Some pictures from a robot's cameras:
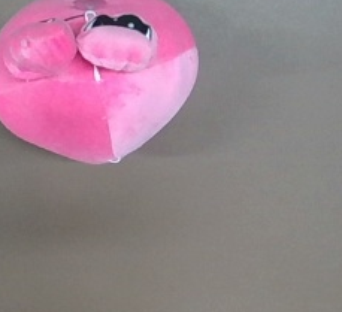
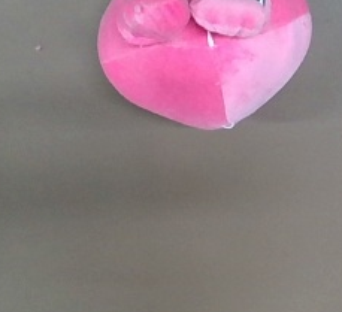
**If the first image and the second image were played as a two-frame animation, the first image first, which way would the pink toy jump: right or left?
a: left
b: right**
b

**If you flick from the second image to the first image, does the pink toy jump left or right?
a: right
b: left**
b

